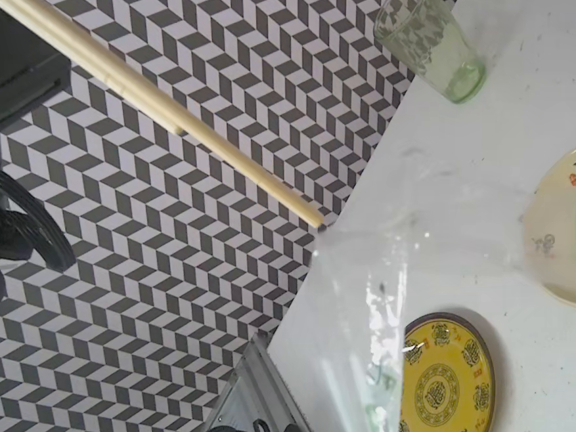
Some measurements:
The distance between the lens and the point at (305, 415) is 53cm.
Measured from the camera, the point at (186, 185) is 66cm away.
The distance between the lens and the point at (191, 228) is 68cm.
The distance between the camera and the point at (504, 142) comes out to 46cm.
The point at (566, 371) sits 31cm from the camera.
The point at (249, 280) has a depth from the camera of 73cm.
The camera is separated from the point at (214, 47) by 62cm.
